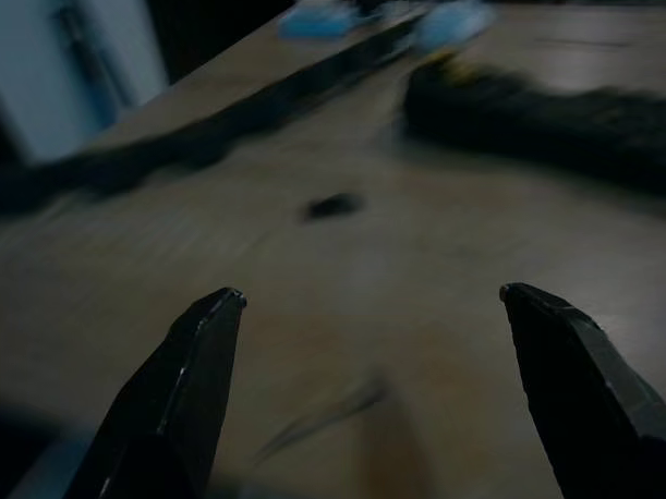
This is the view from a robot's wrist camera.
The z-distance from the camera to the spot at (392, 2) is 55.3 cm.
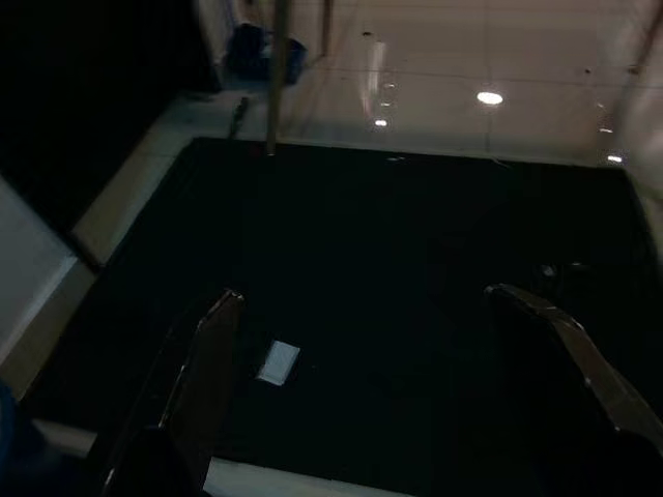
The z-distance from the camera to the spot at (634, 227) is 99.6 cm.
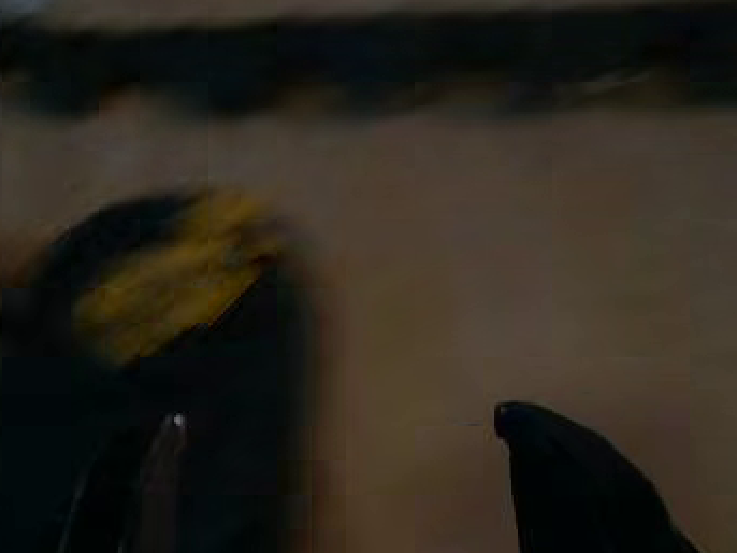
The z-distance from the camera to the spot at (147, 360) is 20.2 cm.
